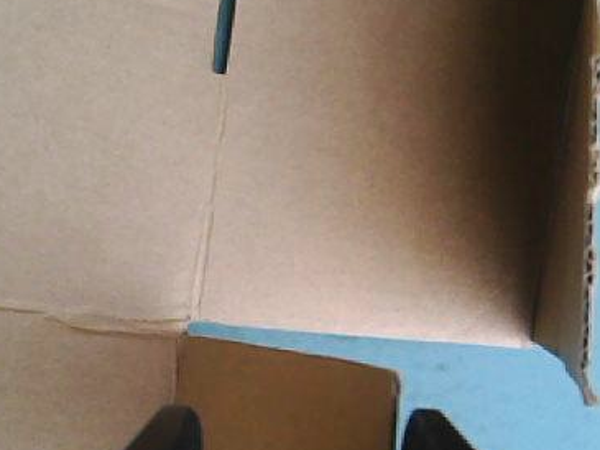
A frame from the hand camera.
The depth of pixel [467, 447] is 10.5 cm.
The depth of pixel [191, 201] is 19.4 cm.
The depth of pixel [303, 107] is 20.4 cm.
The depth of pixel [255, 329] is 20.4 cm.
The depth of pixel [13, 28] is 17.6 cm.
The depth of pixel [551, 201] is 23.9 cm.
